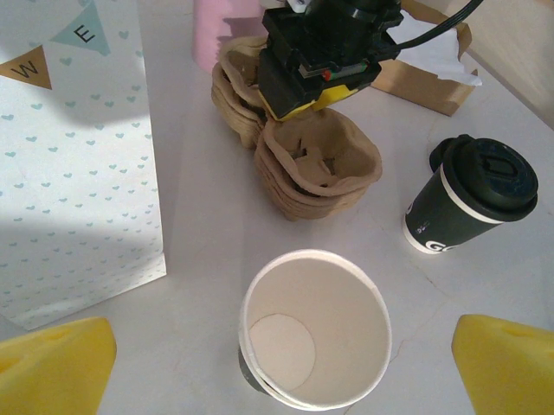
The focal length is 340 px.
In the gripper's frame, what is the left/right and up/down move toward the patterned paper bag at (79, 165)?
Answer:
Left 9.3 centimeters; up 2.2 centimeters
Does the lidless white paper cup at (333, 298) sit on the left-hand side of the gripper in this picture? Return a boolean.
Answer:
False
What advance is still needed to bring the fingertips level with the lidless white paper cup at (333, 298)?
Answer:
About 12.0 centimeters
Estimate depth: the patterned paper bag at (79, 165).
Answer:
About 15.5 centimeters
